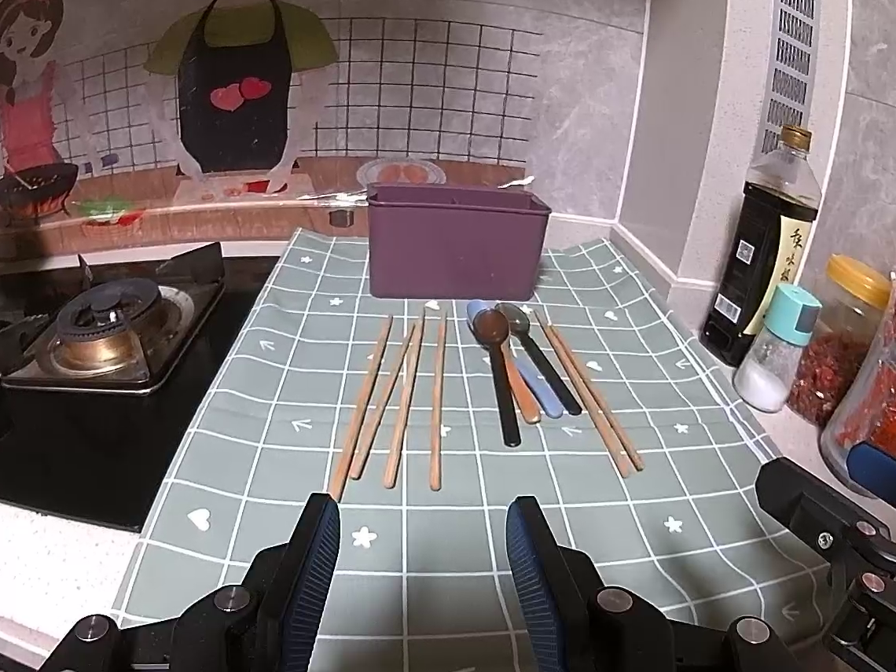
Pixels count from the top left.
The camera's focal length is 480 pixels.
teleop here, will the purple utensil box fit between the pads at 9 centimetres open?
no
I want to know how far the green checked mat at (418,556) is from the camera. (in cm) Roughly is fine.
26 centimetres
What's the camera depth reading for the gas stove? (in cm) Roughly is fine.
37 centimetres
